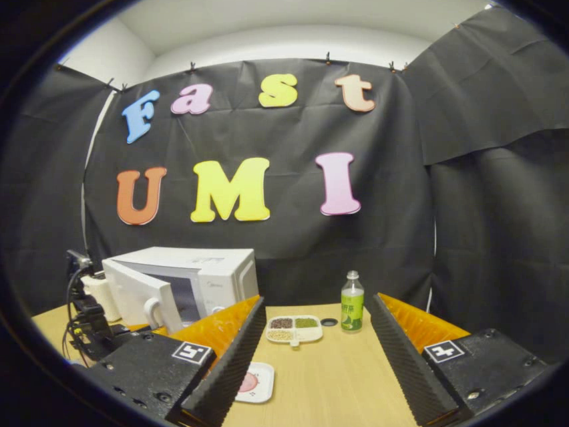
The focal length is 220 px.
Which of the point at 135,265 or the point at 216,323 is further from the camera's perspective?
the point at 135,265

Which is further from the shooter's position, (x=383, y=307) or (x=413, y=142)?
(x=413, y=142)

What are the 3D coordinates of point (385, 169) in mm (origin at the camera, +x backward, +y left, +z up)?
(-870, -452, 229)

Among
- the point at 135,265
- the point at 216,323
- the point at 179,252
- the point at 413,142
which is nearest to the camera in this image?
the point at 216,323

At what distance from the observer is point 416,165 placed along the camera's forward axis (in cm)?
83.5

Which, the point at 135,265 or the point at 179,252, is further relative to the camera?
the point at 179,252

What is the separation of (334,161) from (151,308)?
2.827 ft

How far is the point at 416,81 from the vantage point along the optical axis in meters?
0.754

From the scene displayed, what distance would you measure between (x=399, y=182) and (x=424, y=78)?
662 millimetres

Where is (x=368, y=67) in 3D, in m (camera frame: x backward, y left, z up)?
(-0.893, -0.454, 0.973)

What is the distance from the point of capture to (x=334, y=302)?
85.1cm

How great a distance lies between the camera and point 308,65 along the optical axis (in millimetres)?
903

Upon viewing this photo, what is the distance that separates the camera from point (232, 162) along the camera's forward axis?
89.6cm

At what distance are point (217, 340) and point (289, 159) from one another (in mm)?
877

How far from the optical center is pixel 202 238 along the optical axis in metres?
0.880

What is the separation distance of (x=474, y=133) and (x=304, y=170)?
0.726 metres

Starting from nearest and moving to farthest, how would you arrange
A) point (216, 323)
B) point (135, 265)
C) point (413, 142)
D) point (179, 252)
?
point (216, 323) → point (135, 265) → point (179, 252) → point (413, 142)

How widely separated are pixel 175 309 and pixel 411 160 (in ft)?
3.498

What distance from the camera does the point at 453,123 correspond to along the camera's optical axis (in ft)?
1.925

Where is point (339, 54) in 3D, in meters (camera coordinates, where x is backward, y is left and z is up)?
(-0.914, -0.289, 1.099)

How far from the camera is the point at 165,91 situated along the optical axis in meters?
0.877

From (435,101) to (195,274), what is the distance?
1180 millimetres

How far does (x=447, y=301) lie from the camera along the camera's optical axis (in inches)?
26.07
